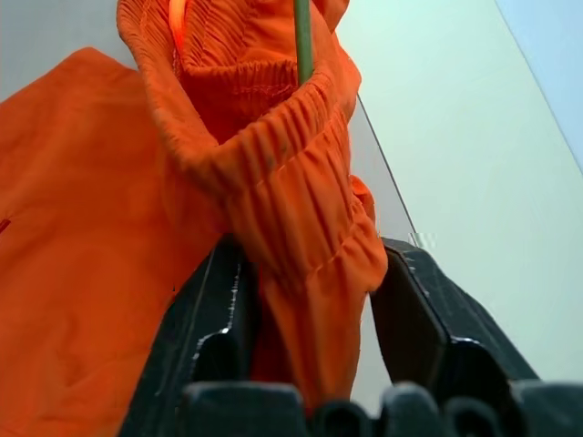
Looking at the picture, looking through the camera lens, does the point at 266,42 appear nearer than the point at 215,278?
No

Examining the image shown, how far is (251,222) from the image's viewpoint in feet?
0.205

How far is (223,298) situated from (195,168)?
0.074ft

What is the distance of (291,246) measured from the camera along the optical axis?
6.3 cm

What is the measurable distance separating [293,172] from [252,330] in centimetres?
3.0

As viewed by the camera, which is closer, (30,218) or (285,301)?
(285,301)

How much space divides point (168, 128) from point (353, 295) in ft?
0.156

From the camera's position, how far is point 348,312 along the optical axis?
68mm

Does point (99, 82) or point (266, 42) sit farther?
point (99, 82)

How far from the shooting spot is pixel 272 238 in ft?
0.206

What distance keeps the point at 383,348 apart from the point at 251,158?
5.1 cm

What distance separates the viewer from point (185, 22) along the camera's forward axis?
0.107m

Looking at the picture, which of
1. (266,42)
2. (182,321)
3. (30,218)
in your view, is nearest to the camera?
(182,321)

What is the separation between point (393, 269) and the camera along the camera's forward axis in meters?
0.072

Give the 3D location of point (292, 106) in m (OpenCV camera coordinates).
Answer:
(0.001, -0.019, 0.062)

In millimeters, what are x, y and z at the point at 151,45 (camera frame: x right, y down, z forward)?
(-37, -47, 96)

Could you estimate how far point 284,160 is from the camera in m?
0.061

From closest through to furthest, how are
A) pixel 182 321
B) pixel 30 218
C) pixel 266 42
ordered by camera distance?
pixel 182 321 < pixel 266 42 < pixel 30 218

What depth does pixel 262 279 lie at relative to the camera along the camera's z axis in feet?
0.218

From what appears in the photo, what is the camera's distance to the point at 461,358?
0.197 ft

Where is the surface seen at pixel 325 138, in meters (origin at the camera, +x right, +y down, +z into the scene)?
(0.007, -0.015, 0.067)

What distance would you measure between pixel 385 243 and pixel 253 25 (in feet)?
0.264
